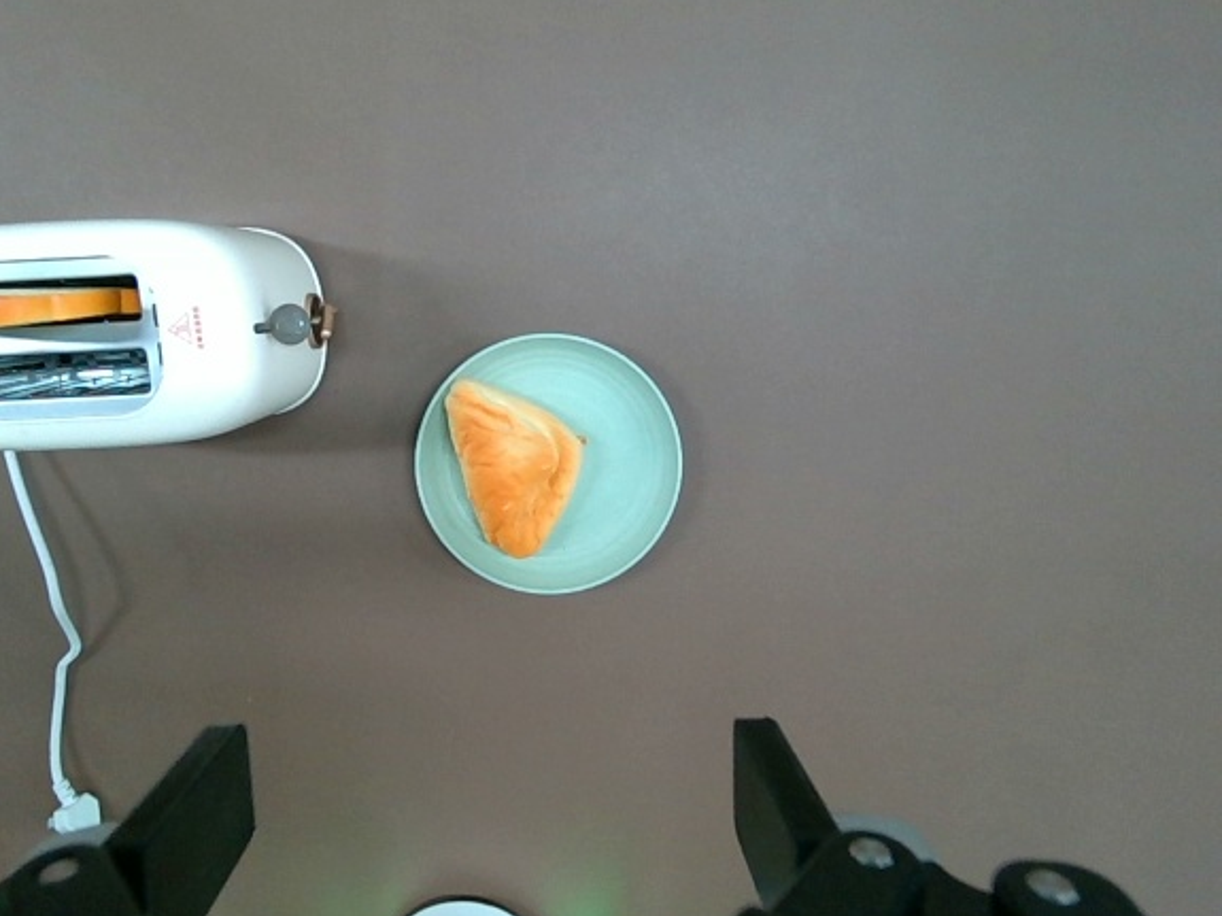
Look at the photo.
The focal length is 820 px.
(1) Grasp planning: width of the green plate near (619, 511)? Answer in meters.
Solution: I'd put it at 0.200 m.
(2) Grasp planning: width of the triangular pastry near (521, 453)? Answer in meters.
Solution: I'd put it at 0.097 m.
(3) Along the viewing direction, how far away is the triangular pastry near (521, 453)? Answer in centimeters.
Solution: The triangular pastry near (521, 453) sits about 58.6 cm away.
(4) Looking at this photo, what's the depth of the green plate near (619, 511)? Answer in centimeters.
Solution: The green plate near (619, 511) sits about 63.6 cm away.
